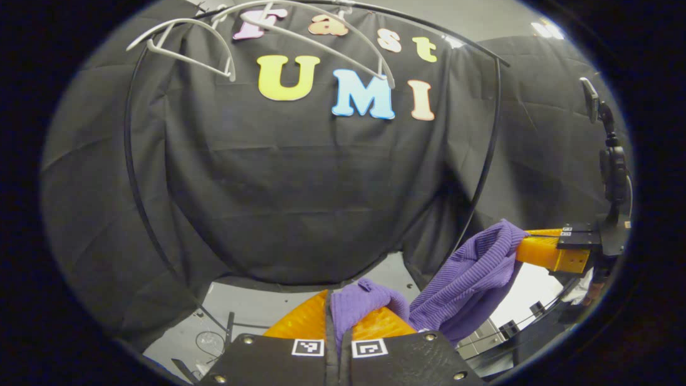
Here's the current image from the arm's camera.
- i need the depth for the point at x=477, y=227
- Estimated at 102 cm.
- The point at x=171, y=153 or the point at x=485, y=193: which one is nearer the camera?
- Going with the point at x=171, y=153.
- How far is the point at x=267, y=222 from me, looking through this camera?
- It's about 105 cm away.
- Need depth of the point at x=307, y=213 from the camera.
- Roughly 111 cm from the viewpoint.
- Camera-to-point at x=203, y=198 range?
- Approximately 91 cm.
